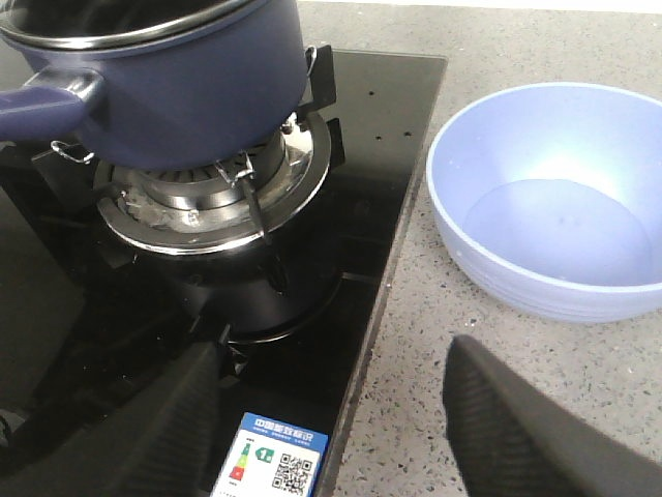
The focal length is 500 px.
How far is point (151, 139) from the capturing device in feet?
0.899

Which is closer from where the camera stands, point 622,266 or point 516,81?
point 622,266

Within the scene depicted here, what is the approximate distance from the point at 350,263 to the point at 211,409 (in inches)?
8.55

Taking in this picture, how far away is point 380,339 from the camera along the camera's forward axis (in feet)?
0.944

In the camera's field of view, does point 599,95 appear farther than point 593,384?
Yes

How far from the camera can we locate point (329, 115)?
419mm

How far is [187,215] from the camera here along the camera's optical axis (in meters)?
0.347

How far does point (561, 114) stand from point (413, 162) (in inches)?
4.03

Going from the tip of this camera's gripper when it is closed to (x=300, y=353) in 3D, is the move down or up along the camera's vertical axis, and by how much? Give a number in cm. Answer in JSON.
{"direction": "down", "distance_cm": 3.3}

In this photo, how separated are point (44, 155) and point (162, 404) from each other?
29.3 centimetres

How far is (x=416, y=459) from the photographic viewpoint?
24.5 cm

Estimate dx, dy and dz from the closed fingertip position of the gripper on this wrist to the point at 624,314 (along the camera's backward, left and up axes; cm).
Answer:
(-11.0, -12.8, -0.2)

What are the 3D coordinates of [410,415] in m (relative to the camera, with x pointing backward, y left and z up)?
(-0.259, -0.038, -0.090)

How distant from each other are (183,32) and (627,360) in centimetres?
27.4

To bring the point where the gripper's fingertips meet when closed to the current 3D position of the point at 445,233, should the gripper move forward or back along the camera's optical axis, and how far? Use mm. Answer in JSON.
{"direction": "forward", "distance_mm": 136}

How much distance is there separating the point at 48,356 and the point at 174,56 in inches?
7.42

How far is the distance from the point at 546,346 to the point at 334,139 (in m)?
0.216

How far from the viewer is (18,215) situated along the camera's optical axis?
1.256ft

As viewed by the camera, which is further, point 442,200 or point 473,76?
point 473,76

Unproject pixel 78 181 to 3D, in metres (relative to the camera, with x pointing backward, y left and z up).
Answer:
(-0.344, 0.173, 0.038)

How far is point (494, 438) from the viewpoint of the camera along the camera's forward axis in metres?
0.088

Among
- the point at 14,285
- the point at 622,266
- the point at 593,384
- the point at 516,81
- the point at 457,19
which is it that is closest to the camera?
the point at 593,384

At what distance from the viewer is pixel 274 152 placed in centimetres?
35.6

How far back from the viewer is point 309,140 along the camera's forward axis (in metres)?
0.387

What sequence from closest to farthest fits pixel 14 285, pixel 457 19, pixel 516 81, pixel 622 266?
pixel 622 266, pixel 14 285, pixel 516 81, pixel 457 19

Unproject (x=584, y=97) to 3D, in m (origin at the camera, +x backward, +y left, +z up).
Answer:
(-0.305, -0.149, 0.084)

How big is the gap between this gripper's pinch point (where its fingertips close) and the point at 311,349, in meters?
0.170
